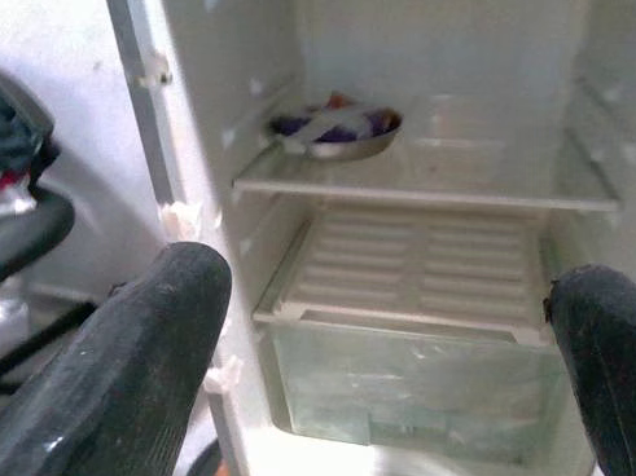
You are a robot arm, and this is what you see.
Prompt: depth check: pixel (57, 151) beyond the open fridge at (447, 276)? True or false?
Response: True

Prompt: Need the camera-distance difference: pixel (30, 84) minus pixel (539, 424). (in m)
Response: 0.423

Prompt: Pixel (446, 355) is how far from the camera (m)?
Response: 0.588

Prompt: Distance from pixel (57, 151) to the open fridge at (447, 276) (m)?
Response: 0.802

Prompt: Can you estimate how far pixel (531, 421) is from pixel (412, 471) (m)?
Response: 0.168

Prompt: What depth does the camera see pixel (334, 365) at (m)?
Response: 0.643

Prompt: More than 0.3 meters between the camera and pixel (531, 421)? True or false?
Response: True

Prompt: How far off is pixel (334, 365) from pixel (446, 355) (m)?
Response: 0.140

